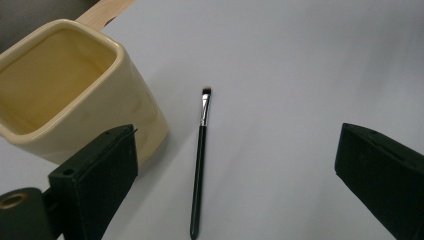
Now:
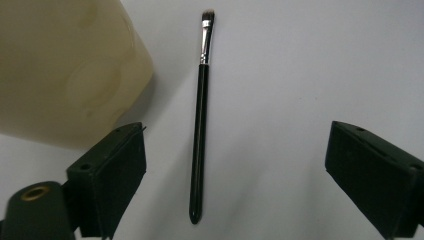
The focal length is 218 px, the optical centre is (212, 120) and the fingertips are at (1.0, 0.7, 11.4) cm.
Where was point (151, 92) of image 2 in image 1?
[165, 146]
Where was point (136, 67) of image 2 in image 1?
[156, 129]
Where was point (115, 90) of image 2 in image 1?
[143, 145]
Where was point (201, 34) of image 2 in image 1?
[201, 105]
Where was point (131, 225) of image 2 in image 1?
out of view
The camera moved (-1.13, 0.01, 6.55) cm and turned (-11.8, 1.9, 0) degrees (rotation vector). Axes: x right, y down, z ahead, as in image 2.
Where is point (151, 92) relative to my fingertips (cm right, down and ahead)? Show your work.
Same point in image 1: (165, 146)
Lens distortion: small
Without the rotation = (165, 146) rotated by (11.8, -1.9, 0) degrees = (158, 101)
Parallax in y = 101 - 92 = 9 px, too small to triangulate
Estimated depth ≈ 15.5 cm
Right of the camera = (x - centre x) · depth / focal length = (151 - 212) · 15.5 / 218 = -4.3 cm
Down from the camera = (y - centre y) · depth / focal length = (92 - 120) · 15.5 / 218 = -2.0 cm
From the fingertips = (right, down, depth) - fingertips = (-4.3, -2.0, 15.5) - (1.0, 0.7, 11.4) = (-5.3, -2.7, 4.1) cm
Would closing now pinch that exact spot? no
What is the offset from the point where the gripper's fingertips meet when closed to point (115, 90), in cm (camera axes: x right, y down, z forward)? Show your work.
Same point in image 1: (143, 145)
Lens distortion: small
Without the rotation = (143, 145) rotated by (11.8, -1.9, 0) degrees = (135, 100)
Parallax in x = 135 - 115 = 20 px
Pixels from centre = 135 - 212 = -77 px
Depth = (focal length · move right - pixels from centre · move ahead) / parallax = (218 · (-1.13) - (-77) · 6.55) / 20 = (-246.34 - (-504.35)) / 20 = 258.01 / 20 = 12.9 cm
Right of the camera = (x - centre x) · depth / focal length = (115 - 212) · 12.9 / 218 = -5.7 cm
Down from the camera = (y - centre y) · depth / focal length = (90 - 120) · 12.9 / 218 = -1.8 cm
From the fingertips = (right, down, depth) - fingertips = (-5.7, -1.8, 12.9) - (1.0, 0.7, 11.4) = (-6.7, -2.5, 1.5) cm
Would closing now pinch that exact spot? no
